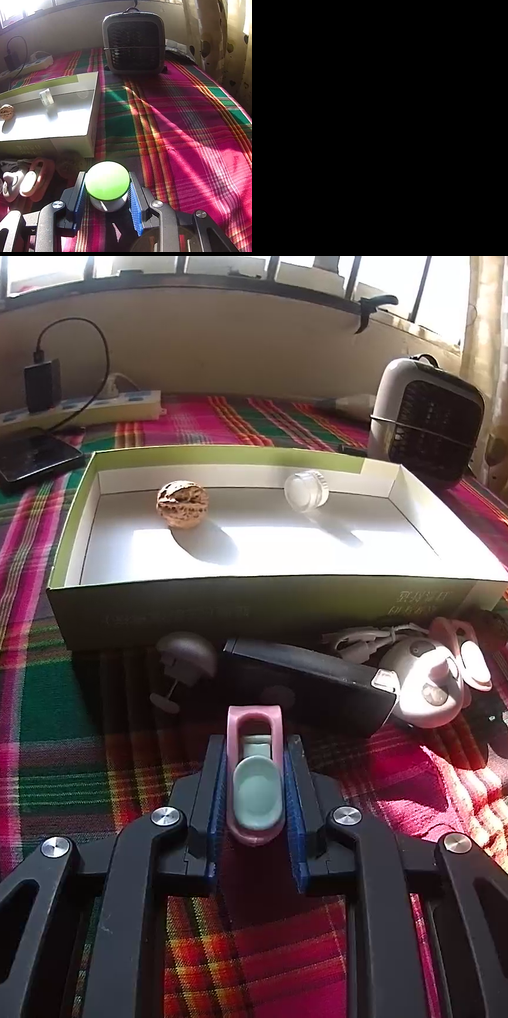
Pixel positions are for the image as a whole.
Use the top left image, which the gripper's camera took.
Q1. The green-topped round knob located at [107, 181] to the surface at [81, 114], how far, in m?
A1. ~0.130 meters

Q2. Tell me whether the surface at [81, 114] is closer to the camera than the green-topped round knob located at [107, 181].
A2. no

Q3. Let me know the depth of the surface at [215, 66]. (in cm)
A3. The surface at [215, 66] sits about 35.7 centimeters away.

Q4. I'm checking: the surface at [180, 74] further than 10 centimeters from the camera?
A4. yes

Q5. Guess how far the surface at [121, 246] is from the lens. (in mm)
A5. Approximately 89 millimeters.

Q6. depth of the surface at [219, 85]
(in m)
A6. I'd estimate 0.282 meters.

